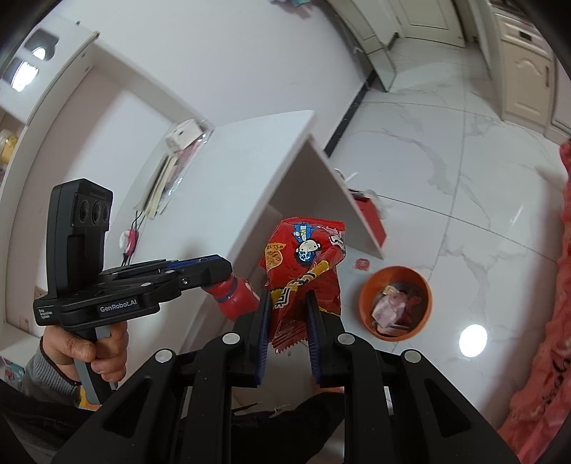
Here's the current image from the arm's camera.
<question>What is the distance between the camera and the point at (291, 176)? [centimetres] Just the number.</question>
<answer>56.0</answer>
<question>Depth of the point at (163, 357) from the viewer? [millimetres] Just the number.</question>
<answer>63</answer>
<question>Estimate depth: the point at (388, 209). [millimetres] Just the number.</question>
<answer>923</answer>
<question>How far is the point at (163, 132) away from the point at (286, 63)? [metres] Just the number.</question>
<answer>0.707</answer>
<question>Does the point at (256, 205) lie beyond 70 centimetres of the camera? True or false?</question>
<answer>False.</answer>
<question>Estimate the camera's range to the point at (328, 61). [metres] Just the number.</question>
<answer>0.998</answer>
